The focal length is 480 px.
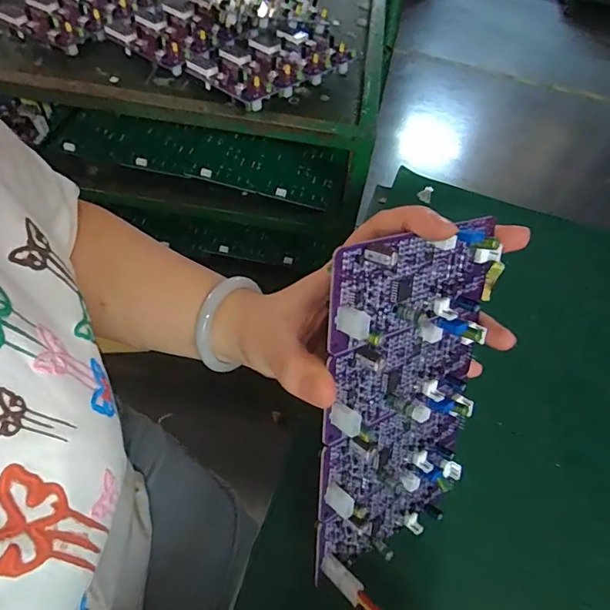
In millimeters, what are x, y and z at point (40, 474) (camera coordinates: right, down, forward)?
(-113, 72, 205)

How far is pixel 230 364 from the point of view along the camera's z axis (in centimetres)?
32.6

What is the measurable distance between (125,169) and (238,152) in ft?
0.507

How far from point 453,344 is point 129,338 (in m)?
0.228

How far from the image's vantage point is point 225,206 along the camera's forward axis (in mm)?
640

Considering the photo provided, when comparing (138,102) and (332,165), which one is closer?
(138,102)

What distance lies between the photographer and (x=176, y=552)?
0.445 meters

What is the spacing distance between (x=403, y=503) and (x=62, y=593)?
18.2 centimetres

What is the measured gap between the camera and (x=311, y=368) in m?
0.210

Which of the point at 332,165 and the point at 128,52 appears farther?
the point at 332,165

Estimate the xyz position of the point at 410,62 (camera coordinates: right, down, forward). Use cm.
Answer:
(54.4, -124.5, 246.4)

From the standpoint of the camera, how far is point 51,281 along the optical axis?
243 mm

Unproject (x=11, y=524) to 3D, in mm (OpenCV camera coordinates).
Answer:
(-117, 87, 191)

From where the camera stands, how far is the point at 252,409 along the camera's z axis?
110.6 cm

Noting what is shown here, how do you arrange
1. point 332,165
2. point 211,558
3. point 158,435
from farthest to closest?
point 332,165, point 158,435, point 211,558

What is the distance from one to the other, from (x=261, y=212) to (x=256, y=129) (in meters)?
0.129

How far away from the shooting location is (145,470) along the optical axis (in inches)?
17.94

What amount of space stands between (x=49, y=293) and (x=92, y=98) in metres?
0.386

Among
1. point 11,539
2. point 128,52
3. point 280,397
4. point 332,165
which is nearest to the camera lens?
point 11,539

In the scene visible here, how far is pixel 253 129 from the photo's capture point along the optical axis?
1.741 ft

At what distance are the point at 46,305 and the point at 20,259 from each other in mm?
25

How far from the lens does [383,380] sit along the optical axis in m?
0.235

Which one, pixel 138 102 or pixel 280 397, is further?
pixel 280 397
